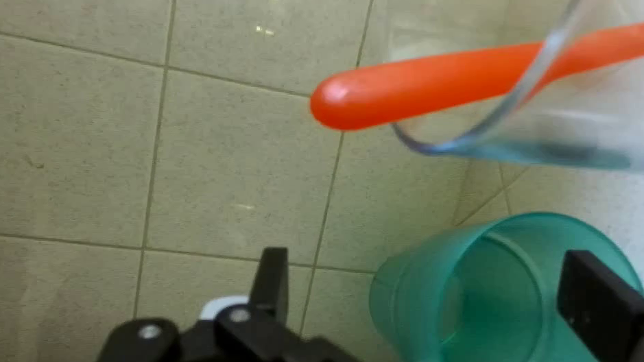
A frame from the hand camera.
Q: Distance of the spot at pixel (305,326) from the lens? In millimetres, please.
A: 344 millimetres
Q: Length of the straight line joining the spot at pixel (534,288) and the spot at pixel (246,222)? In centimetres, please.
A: 17.1 centimetres
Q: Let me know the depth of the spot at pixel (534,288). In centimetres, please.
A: 25.0 centimetres
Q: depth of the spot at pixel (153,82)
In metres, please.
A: 0.285 metres
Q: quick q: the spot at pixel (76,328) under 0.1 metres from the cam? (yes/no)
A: No
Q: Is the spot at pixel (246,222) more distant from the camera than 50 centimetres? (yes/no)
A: No
